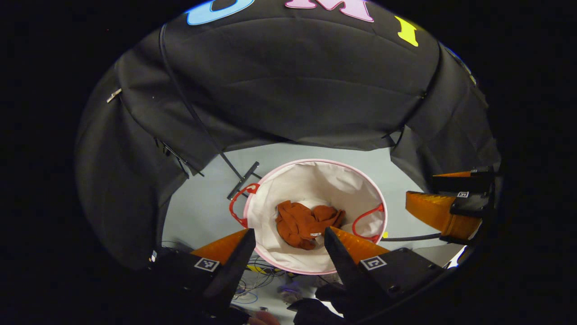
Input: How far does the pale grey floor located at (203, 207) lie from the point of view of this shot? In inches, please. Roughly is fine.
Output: 35 in
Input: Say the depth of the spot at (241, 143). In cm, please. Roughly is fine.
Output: 88 cm
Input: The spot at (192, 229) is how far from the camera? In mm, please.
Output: 825 mm
